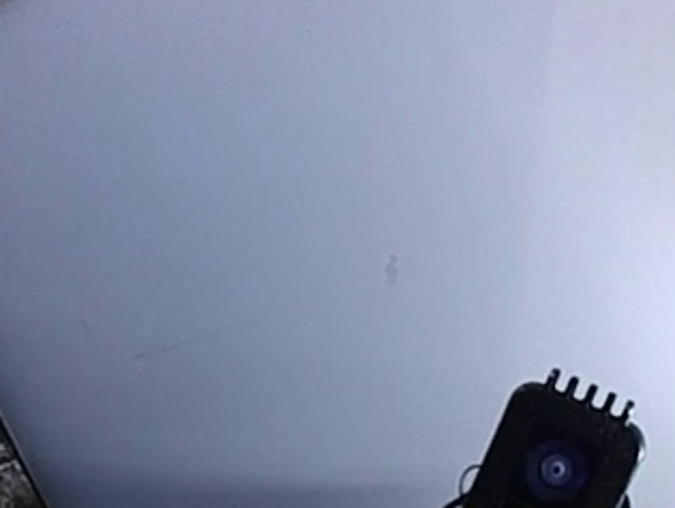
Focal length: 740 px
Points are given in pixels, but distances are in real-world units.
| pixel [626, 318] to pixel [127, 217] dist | 49.3 cm |
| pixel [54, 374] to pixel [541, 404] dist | 64.5 cm |
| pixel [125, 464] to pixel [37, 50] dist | 45.6 cm |
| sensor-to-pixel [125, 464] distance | 69.5 cm |
